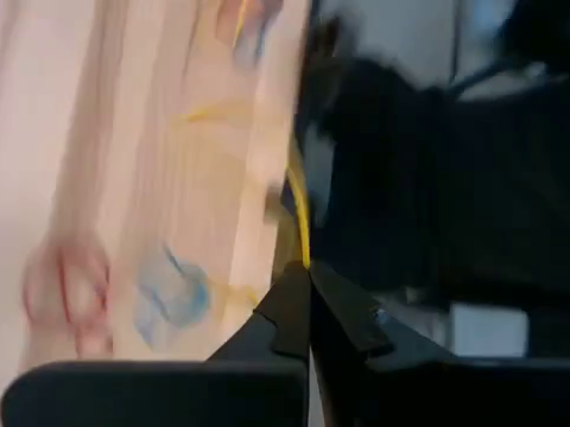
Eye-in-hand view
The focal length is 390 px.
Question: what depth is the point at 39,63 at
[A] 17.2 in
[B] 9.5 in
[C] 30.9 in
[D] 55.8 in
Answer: [B] 9.5 in

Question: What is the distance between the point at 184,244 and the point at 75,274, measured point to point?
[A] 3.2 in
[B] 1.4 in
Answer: [A] 3.2 in

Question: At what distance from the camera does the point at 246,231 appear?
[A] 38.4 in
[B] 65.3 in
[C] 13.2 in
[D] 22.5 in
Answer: [C] 13.2 in

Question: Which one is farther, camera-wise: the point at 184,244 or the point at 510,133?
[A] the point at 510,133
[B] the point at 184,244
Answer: [A] the point at 510,133

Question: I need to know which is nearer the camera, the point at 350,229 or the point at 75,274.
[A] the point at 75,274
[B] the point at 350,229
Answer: [A] the point at 75,274

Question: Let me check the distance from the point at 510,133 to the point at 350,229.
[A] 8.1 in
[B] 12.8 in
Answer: [B] 12.8 in

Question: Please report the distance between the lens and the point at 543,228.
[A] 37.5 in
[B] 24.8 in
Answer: [B] 24.8 in

